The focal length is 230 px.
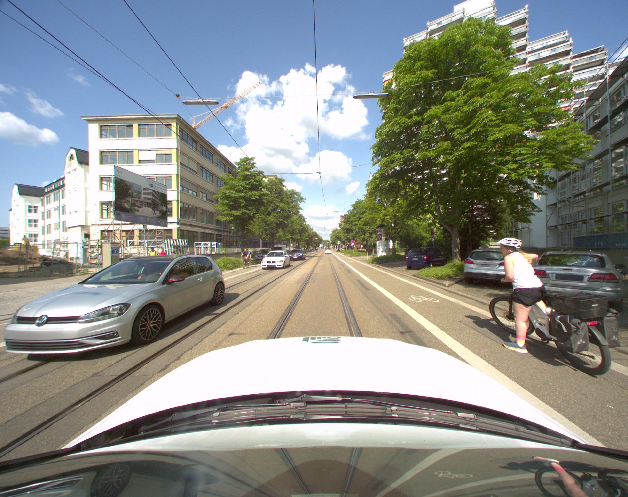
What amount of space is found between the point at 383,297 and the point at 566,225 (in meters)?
26.2

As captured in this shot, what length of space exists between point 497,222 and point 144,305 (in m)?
21.1

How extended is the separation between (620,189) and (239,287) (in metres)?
23.1

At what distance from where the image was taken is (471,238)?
1882cm

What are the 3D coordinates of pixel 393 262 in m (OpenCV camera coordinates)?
(7.66, 1.54, 24.01)

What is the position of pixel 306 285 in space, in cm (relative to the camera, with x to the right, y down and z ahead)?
(-52, 156, 981)

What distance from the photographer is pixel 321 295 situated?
7572mm

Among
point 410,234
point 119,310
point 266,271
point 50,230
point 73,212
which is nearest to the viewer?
point 119,310

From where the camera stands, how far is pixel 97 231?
115 ft

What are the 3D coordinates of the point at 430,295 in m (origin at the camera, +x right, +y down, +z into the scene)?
(3.59, 1.53, 7.52)

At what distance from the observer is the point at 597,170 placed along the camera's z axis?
18.7m

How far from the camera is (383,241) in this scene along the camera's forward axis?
29673 mm

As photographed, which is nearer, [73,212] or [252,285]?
[252,285]

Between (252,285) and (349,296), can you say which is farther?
(252,285)

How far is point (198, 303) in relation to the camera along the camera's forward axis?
5493 mm

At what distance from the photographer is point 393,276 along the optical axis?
13.0m

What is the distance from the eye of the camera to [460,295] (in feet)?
25.2

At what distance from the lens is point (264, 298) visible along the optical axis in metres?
7.17

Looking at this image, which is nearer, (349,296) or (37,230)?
(349,296)

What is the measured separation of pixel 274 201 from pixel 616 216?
33753 millimetres

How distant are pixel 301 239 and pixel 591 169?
67.7m

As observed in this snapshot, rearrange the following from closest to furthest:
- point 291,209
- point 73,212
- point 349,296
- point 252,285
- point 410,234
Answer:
1. point 349,296
2. point 252,285
3. point 410,234
4. point 291,209
5. point 73,212

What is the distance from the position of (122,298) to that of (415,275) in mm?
11744
